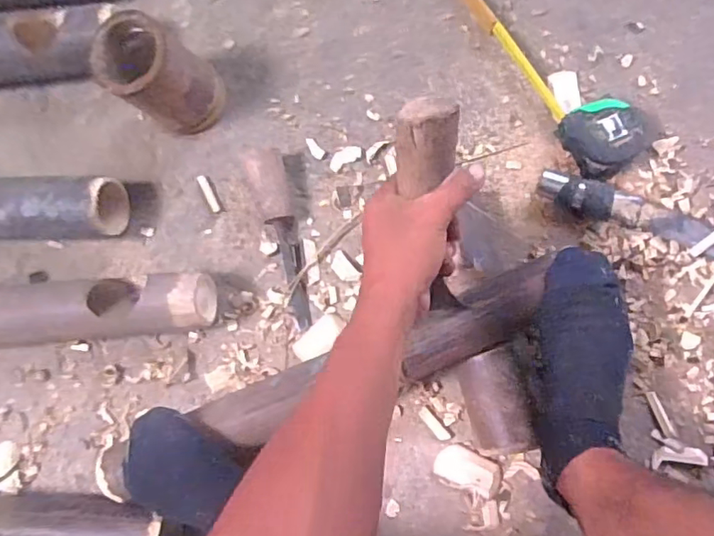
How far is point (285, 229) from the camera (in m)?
0.599
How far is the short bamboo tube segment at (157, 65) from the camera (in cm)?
60.6
